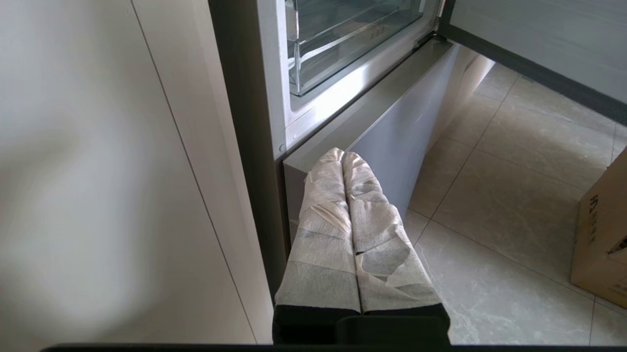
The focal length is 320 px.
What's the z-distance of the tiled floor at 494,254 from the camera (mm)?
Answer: 1195 mm
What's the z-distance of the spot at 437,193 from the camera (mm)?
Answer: 1396 mm
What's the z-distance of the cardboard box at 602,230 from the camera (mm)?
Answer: 1063 mm
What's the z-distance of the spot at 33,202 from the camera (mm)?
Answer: 211 mm
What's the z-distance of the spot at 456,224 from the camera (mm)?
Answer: 1288 mm
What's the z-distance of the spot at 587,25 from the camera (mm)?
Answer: 568 mm
